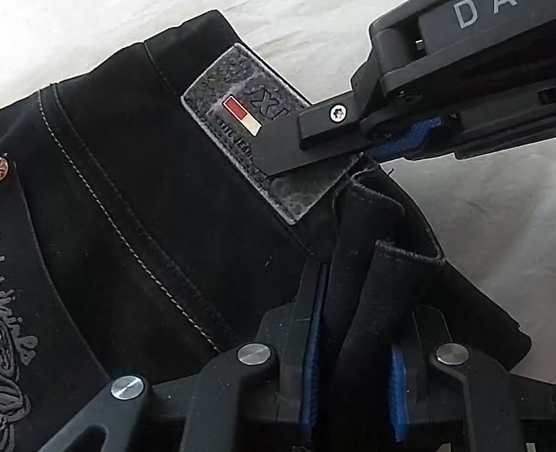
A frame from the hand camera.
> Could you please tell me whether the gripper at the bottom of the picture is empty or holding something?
Holding some fabric
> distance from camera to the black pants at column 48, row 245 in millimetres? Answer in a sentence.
The black pants at column 48, row 245 has a depth from the camera of 156 mm.
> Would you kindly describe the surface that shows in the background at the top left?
White, sheet-like surface
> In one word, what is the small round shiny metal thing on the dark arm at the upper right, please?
Screw
